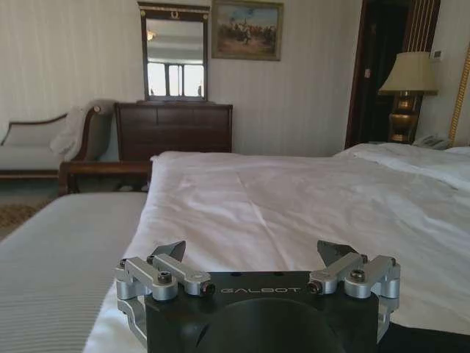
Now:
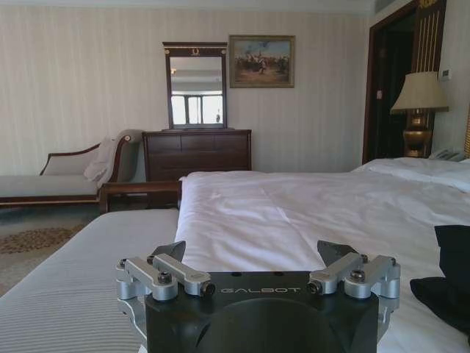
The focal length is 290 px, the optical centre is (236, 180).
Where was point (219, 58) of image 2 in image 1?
[201, 24]
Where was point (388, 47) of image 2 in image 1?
[379, 22]
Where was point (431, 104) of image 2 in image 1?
[420, 87]
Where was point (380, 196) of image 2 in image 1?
[366, 191]
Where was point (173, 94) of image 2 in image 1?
[151, 61]
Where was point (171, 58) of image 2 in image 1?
[147, 21]
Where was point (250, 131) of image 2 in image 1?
[231, 106]
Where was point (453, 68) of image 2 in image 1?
[445, 50]
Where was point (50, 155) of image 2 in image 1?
[11, 124]
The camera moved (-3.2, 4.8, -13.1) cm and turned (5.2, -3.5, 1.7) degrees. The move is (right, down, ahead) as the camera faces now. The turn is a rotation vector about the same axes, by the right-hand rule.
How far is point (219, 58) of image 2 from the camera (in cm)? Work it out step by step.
Match in image 1: (201, 24)
Lens distortion: small
With the camera's turn undone = (201, 24) rotated by (-5.2, 3.5, -1.7) degrees = (216, 58)
Shift in x = 216 - 219 = -3 px, too small to triangulate
Depth by eye ≈ 343.9 cm
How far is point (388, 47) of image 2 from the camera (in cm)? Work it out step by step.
Match in image 1: (379, 22)
Lens distortion: small
With the camera's turn undone = (379, 22) rotated by (-5.2, 3.5, -1.7) degrees = (390, 46)
Shift in x = 390 - 388 = 2 px, too small to triangulate
Depth by eye ≈ 345.3 cm
